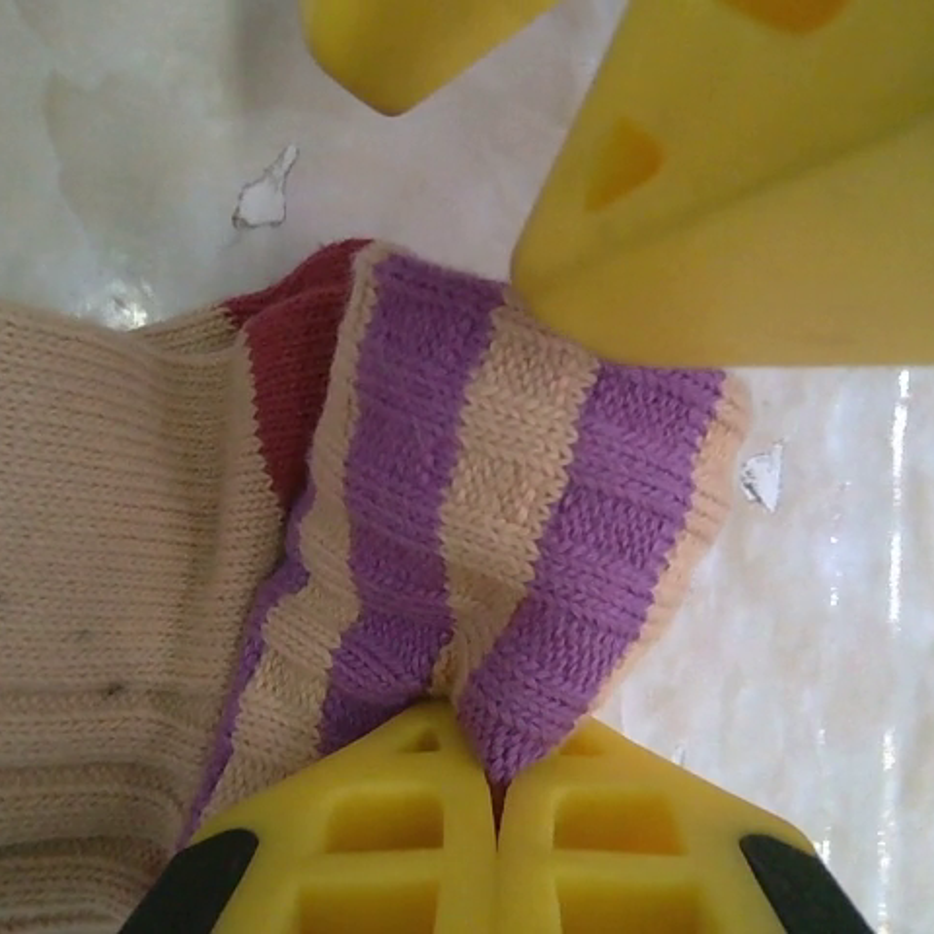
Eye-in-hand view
Prompt: Looking at the image, is the tan sock at (90,485) situated on the gripper's left or right?
Response: left

Prompt: How far ahead of the fingertips is the tan sock at (90,485), measured along the gripper's pointing direction in mm?
Response: 11

Prompt: Does pointing the jaws straight at the tan sock at (90,485) require an upward or a downward shift in the gripper camera image?
Response: up

